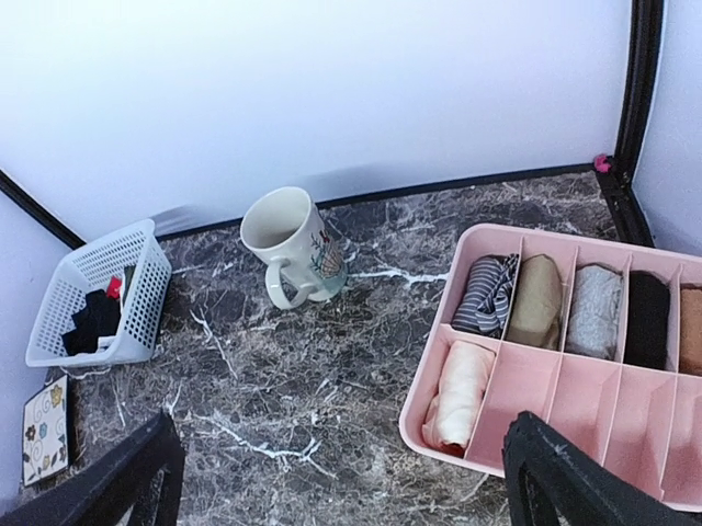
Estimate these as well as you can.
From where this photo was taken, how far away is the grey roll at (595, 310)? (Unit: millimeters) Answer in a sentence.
The grey roll at (595, 310) has a depth from the camera of 302 millimeters.
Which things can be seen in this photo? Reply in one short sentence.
A white basket with dark items, a mug, a divided pink organizer holding rolled cloth items, and a small flower-patterned object are in view.
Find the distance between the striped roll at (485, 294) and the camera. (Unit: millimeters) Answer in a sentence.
The estimated depth of the striped roll at (485, 294) from the camera is 359 millimeters.
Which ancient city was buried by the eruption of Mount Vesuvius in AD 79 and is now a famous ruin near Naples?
Pompeii
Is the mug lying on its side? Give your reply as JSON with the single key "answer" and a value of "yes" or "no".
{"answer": "no"}
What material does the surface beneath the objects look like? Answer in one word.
Marble
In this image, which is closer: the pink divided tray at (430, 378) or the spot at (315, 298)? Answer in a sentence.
In the comparison between the pink divided tray at (430, 378) and the spot at (315, 298), the closer to the camera is the pink divided tray at (430, 378).
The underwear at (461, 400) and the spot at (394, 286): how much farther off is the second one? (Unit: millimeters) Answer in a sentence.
From the camera, the spot at (394, 286) is more distant than the underwear at (461, 400) by 166 millimeters.
